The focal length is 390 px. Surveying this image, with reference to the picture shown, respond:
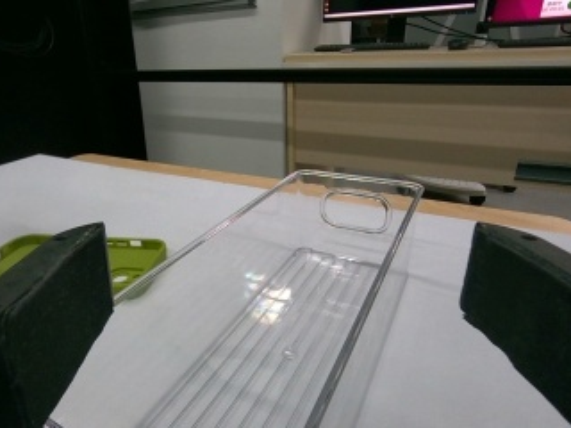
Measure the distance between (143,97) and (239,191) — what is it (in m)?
1.547

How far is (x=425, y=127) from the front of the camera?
137.3 centimetres

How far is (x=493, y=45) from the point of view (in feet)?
4.446

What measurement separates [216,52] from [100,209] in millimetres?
1276

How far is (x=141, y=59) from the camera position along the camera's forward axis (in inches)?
66.84

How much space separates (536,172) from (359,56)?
0.676m

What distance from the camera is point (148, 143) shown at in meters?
1.889

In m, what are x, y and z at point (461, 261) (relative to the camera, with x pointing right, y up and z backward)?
(0.143, -0.039, -0.332)

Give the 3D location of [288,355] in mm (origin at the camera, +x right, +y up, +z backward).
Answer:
(1, -83, -227)

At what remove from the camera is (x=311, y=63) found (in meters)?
1.410

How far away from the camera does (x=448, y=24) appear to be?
191.5 centimetres

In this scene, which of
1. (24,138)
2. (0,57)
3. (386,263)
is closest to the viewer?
(386,263)

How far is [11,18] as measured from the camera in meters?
1.279

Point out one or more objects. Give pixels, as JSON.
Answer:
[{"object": "clear tray", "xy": [302, 302]}]

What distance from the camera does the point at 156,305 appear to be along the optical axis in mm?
185

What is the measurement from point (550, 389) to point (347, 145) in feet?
4.867

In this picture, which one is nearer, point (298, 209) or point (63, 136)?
point (298, 209)

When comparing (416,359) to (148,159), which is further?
(148,159)
